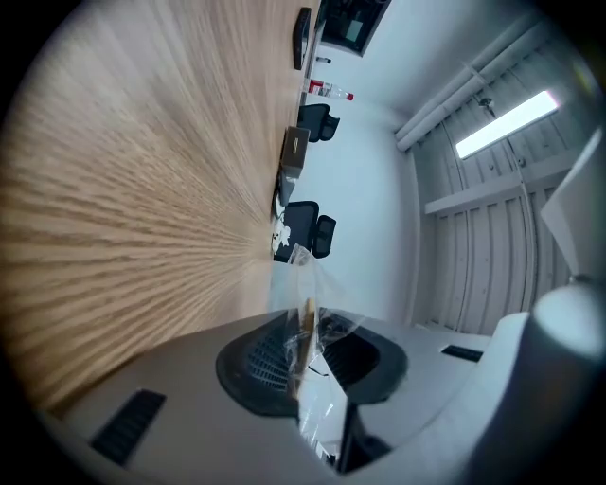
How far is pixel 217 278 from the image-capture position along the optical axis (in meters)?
0.105

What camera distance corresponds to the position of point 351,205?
67.37 inches

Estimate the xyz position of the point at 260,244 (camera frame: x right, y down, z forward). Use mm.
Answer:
(-99, 11, 309)

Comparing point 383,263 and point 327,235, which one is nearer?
point 327,235

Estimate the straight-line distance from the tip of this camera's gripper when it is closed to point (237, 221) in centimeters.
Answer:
11.0

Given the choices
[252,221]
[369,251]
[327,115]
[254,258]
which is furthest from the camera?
[369,251]

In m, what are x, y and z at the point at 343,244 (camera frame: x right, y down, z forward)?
(0.439, 0.060, 1.644)

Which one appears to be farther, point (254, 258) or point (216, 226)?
point (254, 258)

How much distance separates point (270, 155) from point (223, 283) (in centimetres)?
22.5

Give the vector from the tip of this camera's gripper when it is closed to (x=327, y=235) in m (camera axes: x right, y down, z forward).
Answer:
(0.172, -0.090, 1.082)

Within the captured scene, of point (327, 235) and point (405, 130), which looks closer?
point (327, 235)

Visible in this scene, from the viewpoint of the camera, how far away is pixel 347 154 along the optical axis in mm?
1772

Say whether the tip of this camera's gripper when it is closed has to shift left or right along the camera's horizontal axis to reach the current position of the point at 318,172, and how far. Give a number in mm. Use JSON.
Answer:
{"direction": "right", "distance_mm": 153}

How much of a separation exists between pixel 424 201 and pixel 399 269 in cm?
113.7

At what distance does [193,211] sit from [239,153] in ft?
0.239

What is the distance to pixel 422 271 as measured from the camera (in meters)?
1.662

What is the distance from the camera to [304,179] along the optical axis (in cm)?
165.2

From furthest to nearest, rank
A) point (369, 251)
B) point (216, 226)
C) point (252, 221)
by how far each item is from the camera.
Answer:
point (369, 251) → point (252, 221) → point (216, 226)

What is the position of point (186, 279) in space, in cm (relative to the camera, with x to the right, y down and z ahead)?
(-6.5, 2.2, 6.3)

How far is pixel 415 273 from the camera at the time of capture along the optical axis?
5.528ft

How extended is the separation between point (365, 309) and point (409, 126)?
2.856m

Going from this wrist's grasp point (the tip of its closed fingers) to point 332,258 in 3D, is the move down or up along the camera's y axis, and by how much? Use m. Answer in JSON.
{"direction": "down", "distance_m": 0.157}

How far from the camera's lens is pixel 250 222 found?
0.192 metres

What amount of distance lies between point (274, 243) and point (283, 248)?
567 millimetres

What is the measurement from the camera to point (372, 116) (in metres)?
1.879

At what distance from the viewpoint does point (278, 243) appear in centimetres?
58.5

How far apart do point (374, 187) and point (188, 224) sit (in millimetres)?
2117
